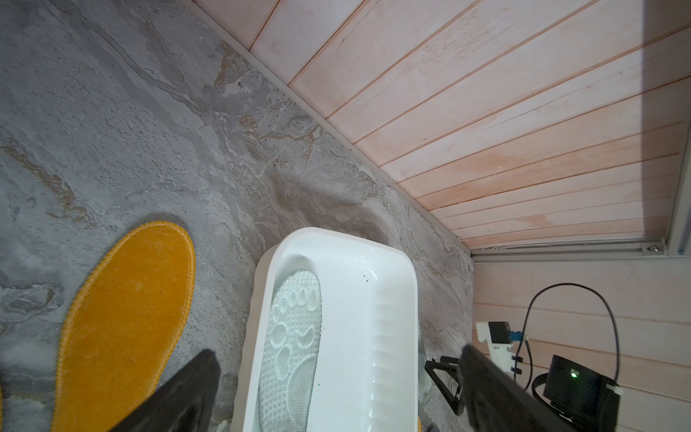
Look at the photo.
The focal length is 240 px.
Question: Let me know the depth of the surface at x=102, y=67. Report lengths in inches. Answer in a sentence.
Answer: The estimated depth of the surface at x=102, y=67 from the camera is 8.3 inches.

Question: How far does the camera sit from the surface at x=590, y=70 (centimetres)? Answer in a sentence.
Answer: The distance from the camera to the surface at x=590, y=70 is 27.4 centimetres.

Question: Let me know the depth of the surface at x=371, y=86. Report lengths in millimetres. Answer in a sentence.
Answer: The surface at x=371, y=86 appears at a camera distance of 340 millimetres.

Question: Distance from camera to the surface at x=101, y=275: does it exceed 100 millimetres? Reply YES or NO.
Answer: YES

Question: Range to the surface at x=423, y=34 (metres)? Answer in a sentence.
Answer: From the lens, the surface at x=423, y=34 is about 0.273 metres away.

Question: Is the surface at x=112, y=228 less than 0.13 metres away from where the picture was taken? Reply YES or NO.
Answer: NO

